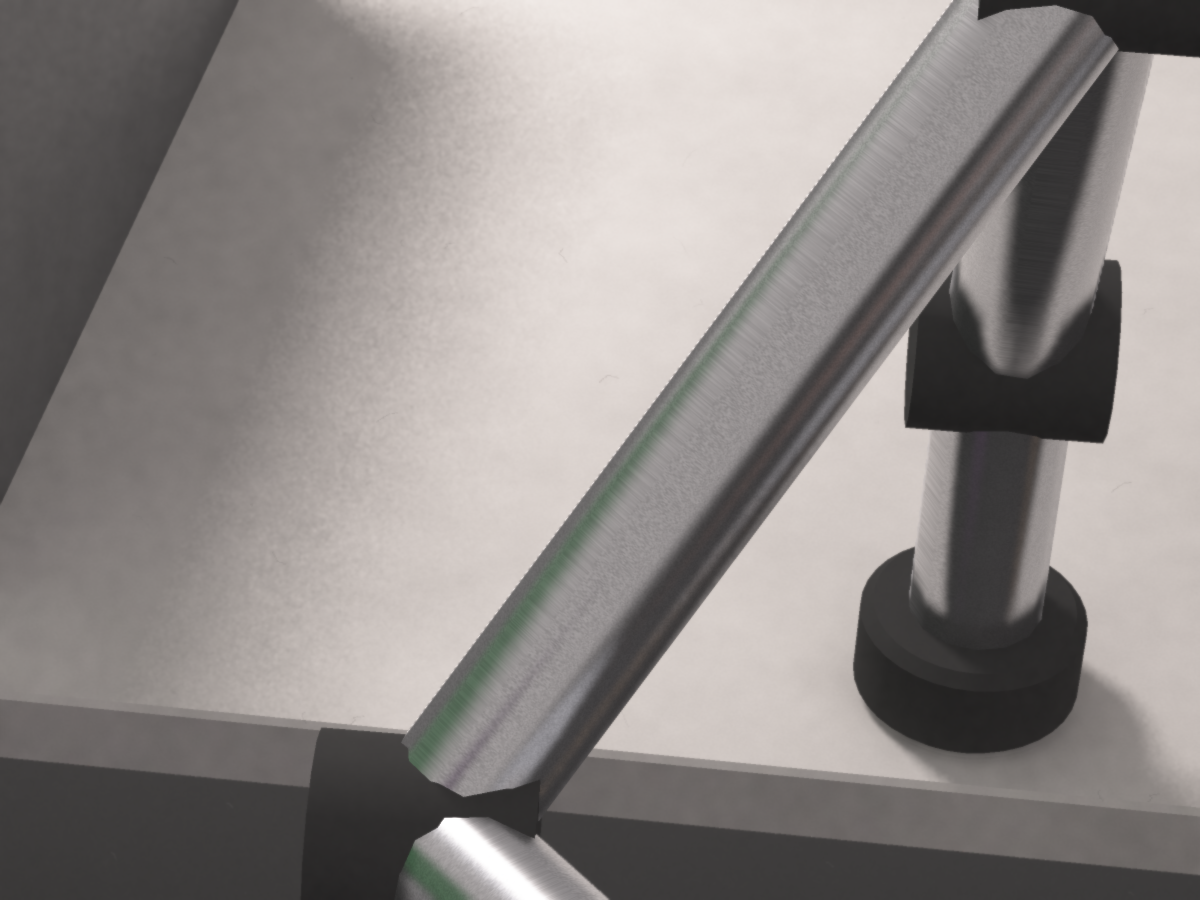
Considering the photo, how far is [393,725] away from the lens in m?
1.42

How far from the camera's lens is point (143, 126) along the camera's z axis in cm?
161.0

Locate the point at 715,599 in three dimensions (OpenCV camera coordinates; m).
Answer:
(0.039, 0.050, 1.473)

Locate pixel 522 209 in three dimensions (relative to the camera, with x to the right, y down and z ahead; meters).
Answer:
(-0.029, -0.090, 1.638)

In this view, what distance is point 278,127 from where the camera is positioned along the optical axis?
167.1 cm

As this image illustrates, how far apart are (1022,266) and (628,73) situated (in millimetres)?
461

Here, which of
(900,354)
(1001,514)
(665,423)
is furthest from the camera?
(900,354)

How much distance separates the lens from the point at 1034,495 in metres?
1.37

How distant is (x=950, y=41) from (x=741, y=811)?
356 mm

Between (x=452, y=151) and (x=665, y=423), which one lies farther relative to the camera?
(x=452, y=151)

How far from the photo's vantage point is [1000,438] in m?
1.35

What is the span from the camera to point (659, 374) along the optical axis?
5.137 ft

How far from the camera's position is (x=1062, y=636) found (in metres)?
1.42

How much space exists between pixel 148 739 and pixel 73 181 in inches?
8.36

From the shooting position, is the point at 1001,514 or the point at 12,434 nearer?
the point at 1001,514

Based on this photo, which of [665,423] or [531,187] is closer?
[665,423]

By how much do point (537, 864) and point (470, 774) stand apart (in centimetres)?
3.5

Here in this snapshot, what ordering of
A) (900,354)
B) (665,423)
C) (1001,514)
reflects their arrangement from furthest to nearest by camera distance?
(900,354) > (1001,514) > (665,423)

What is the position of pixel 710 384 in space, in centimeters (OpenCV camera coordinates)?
(2.9, -1.7, 116.1)

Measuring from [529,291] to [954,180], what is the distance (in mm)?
465

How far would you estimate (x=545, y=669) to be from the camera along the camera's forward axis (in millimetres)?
1167

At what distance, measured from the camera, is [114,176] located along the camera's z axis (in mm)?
1578

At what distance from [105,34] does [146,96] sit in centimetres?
7.7
